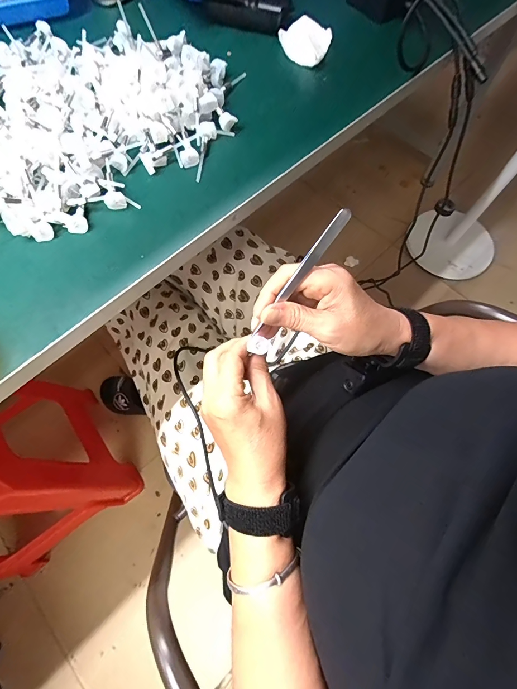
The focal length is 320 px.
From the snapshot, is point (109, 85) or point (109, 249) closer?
point (109, 249)

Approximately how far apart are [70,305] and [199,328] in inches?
9.65

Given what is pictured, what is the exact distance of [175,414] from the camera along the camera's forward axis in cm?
44.2

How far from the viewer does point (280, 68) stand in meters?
0.405

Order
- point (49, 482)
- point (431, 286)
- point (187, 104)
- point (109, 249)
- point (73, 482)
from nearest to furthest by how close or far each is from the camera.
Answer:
point (109, 249) < point (187, 104) < point (49, 482) < point (73, 482) < point (431, 286)

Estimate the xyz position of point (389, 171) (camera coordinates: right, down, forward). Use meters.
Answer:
(0.495, -0.650, 1.220)

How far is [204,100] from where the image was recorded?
0.339m

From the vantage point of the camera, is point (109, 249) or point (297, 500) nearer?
point (297, 500)

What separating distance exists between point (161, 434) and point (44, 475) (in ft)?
1.022

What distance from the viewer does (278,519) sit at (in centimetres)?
25.8

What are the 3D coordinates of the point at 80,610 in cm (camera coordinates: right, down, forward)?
(-44.3, 66.3, 80.8)

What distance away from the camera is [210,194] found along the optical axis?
325 millimetres

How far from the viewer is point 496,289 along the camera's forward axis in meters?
1.104

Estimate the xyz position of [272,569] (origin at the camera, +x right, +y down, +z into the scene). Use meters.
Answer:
(0.011, 0.175, 0.253)

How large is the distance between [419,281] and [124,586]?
4.045 ft

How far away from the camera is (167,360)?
18.76 inches

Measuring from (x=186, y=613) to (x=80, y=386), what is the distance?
66.7 centimetres

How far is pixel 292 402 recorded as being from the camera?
40.8cm

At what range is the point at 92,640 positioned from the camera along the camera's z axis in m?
0.787

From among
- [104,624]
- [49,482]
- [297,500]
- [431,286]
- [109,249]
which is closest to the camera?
[297,500]

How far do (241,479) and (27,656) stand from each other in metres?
0.982

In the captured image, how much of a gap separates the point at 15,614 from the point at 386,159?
179.7 centimetres

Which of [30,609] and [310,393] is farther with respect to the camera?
[30,609]
